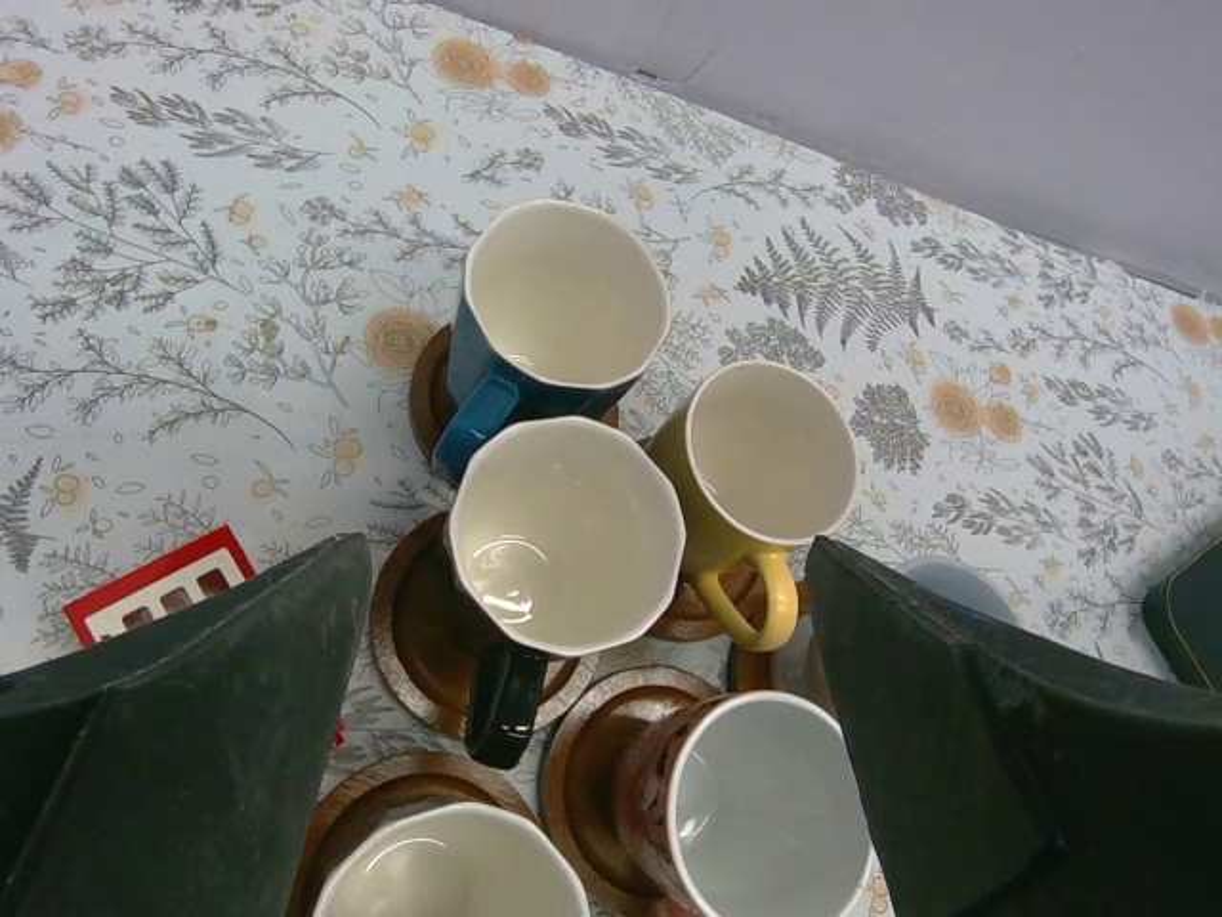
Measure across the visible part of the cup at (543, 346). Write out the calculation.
Physical size ≈ 7.6 cm
Endpoints: (453, 333), (650, 362)
Apparent size = sqrt((650 - 453)^2 + (362 - 333)^2) = 199 px
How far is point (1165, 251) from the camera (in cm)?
61.3
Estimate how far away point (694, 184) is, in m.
0.491
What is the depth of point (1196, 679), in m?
0.463
